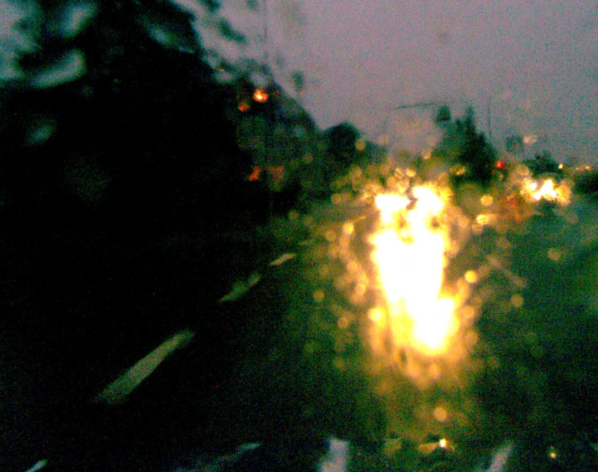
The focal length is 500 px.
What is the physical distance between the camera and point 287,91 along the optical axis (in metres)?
47.0

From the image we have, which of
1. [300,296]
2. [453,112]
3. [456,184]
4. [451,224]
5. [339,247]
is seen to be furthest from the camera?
[456,184]

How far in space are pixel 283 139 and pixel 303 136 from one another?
293 centimetres

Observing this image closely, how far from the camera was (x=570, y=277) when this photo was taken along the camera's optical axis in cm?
799

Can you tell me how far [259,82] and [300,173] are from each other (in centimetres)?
854

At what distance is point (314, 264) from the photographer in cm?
1051

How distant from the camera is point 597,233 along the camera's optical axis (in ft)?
44.9

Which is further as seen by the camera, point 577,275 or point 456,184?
point 456,184

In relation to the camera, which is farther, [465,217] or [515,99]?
[465,217]

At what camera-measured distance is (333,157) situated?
6685 centimetres

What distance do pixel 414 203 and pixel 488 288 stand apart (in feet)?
33.7

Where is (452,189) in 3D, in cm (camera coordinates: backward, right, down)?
(-3982, 1296, -373)

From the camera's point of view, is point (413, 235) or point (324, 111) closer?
point (413, 235)

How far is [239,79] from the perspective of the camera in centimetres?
3784

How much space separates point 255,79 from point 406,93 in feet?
62.5

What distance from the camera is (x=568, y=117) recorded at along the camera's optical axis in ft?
70.3

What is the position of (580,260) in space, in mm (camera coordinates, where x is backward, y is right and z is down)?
(-9447, 5628, 504)

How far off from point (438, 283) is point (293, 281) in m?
2.45

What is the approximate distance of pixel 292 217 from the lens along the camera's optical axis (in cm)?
2178

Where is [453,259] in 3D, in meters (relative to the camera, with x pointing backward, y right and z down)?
(-10.35, 3.35, 0.50)

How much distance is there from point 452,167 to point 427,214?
955 inches

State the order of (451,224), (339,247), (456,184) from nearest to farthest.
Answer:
(339,247) → (451,224) → (456,184)

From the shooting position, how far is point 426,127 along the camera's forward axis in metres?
26.2
